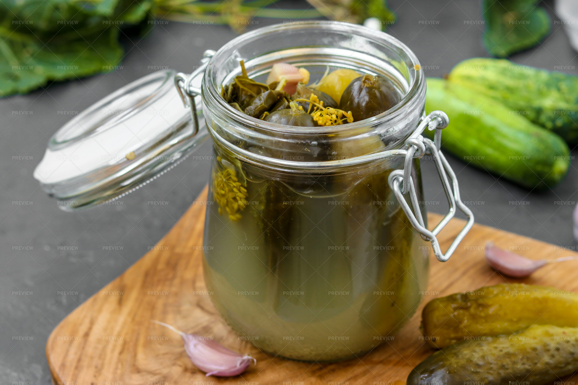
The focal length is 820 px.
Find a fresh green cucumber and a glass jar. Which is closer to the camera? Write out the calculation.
Fresh green cucumber: at (497, 137), depth ≈ 51.1 cm
Glass jar: at (288, 191), depth ≈ 31.3 cm
Compare the depths: 31.3 < 51.1
Answer: glass jar
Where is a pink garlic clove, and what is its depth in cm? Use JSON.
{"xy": [213, 355], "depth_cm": 36.2}
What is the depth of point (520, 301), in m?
0.361
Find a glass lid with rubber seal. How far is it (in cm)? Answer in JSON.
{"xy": [121, 142], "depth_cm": 37.1}
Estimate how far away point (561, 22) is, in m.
0.650
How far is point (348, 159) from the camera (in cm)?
30.5
